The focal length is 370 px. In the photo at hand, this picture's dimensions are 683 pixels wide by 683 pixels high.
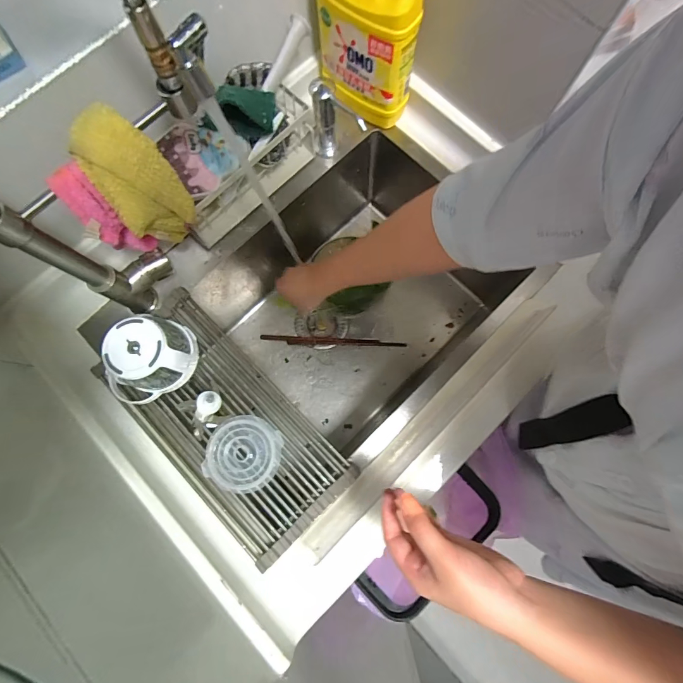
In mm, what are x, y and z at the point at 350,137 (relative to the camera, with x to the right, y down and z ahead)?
(14, -343, 617)

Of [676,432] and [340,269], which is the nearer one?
[676,432]

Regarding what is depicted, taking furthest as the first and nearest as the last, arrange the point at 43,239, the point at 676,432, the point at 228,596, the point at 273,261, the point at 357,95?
the point at 273,261 → the point at 357,95 → the point at 228,596 → the point at 43,239 → the point at 676,432

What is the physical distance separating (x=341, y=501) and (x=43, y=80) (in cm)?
57.4

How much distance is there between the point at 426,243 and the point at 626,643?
38.1 cm

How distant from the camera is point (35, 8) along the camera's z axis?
0.379m

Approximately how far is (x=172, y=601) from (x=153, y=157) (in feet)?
1.617

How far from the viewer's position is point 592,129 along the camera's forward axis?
0.230 metres

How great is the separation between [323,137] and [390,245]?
0.930 feet

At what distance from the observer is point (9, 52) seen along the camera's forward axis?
35.0 centimetres

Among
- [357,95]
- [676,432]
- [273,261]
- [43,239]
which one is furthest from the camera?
[273,261]

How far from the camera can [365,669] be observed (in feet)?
2.210

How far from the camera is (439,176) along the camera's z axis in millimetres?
599

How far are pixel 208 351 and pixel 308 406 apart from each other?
25.6 centimetres

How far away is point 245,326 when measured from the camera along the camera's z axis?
2.470 feet

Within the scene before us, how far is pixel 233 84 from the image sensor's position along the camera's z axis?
0.474 meters

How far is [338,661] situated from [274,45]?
1050 mm

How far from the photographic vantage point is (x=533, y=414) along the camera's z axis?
633 mm

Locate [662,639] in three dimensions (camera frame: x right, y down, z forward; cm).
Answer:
(24.6, 22.8, 28.0)

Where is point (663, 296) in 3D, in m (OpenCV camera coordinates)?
(0.191, -0.027, 0.218)

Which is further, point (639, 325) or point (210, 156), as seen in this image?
point (210, 156)

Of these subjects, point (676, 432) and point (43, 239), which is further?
point (43, 239)

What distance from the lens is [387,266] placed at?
0.448 meters
